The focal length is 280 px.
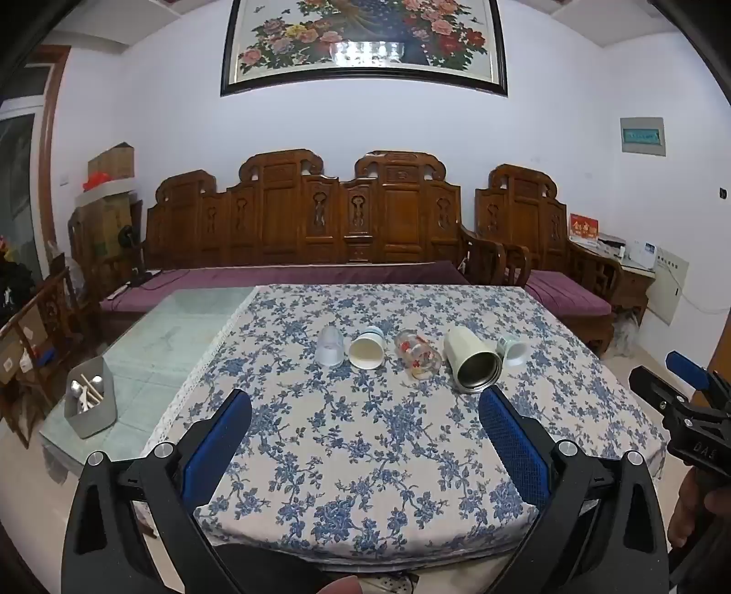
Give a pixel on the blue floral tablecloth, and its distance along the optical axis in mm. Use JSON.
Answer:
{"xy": [365, 457], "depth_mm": 367}

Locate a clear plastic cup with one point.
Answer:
(329, 349)

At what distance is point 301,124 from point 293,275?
919 mm

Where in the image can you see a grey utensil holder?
(91, 404)

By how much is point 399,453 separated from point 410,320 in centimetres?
41.3

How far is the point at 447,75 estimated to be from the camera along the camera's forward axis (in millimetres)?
1199

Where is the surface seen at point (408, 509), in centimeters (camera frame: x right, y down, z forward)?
(5.5, 25.1, 28.8)

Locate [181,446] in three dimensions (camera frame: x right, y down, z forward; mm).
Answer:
(-60, 44, 69)

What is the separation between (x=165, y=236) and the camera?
1526 mm

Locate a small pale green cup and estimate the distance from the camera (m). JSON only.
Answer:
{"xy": [514, 349], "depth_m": 0.553}

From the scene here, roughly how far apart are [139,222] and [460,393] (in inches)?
90.30

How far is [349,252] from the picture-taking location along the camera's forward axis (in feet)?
5.100

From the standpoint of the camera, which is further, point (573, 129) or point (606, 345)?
point (573, 129)

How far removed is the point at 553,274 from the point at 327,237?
54.49 inches

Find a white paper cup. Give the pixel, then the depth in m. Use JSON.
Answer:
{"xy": [366, 351], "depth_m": 0.544}

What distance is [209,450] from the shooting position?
74mm

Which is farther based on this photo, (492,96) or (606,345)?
(492,96)

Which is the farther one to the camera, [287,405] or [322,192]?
[322,192]

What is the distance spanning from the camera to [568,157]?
134.6 centimetres

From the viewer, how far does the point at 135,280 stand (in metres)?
1.312

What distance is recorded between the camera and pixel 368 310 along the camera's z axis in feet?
2.572

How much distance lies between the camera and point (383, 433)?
40.5 centimetres

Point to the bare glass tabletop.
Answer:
(173,329)
